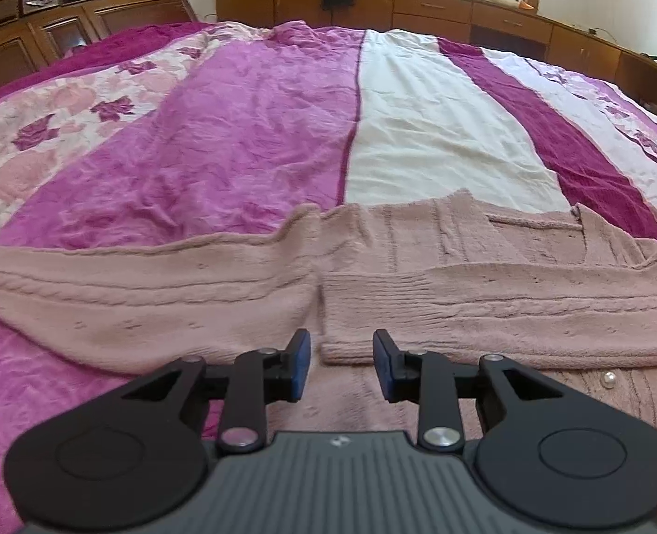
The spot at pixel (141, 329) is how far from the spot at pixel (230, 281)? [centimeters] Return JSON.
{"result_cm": 7.9}
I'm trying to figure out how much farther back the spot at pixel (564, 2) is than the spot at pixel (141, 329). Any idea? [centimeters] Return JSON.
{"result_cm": 147.3}
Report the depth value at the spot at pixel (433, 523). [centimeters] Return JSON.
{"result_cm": 4.0}
